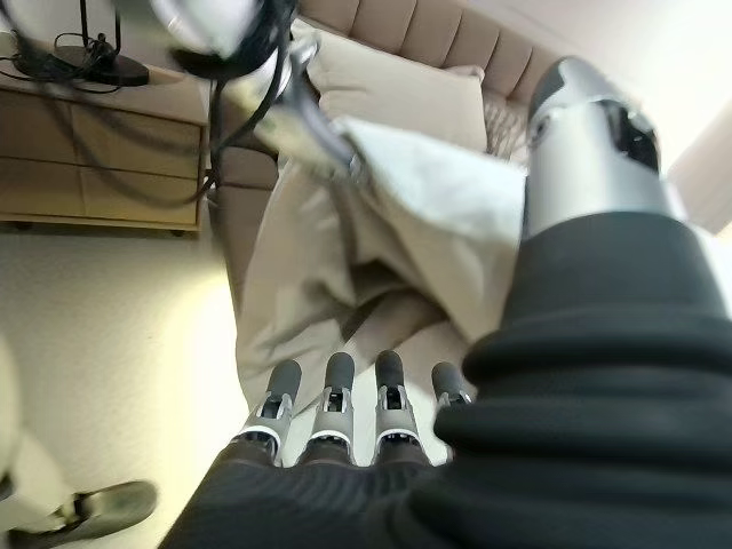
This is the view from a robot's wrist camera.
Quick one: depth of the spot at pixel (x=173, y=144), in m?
0.902 m
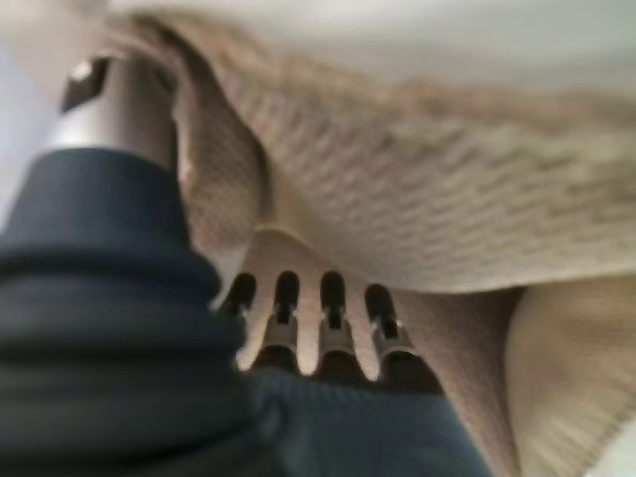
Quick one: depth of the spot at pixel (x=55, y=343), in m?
0.045 m
